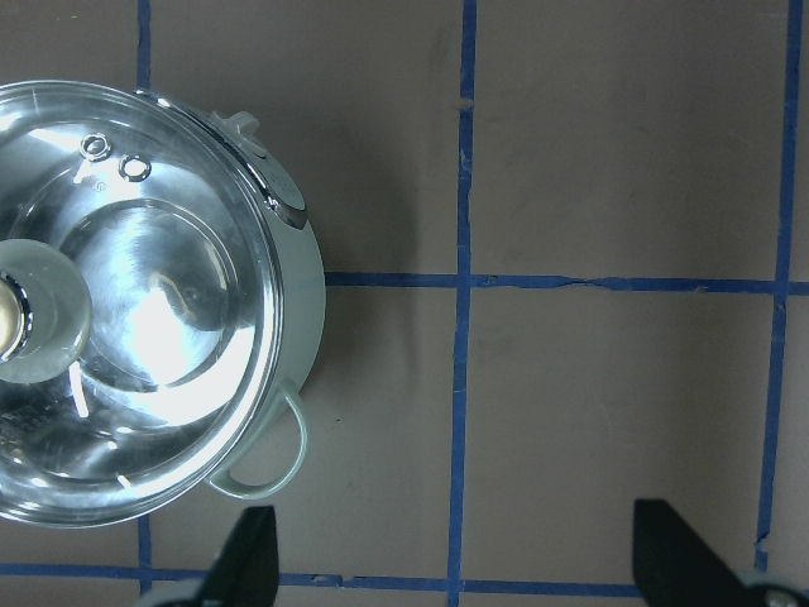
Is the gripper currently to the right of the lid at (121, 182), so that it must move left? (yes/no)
yes
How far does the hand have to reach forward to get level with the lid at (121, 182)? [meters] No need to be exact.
That'd be 0.21 m.
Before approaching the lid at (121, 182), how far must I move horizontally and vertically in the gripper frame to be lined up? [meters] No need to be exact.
Shift 0.18 m to the left and 0.11 m up.
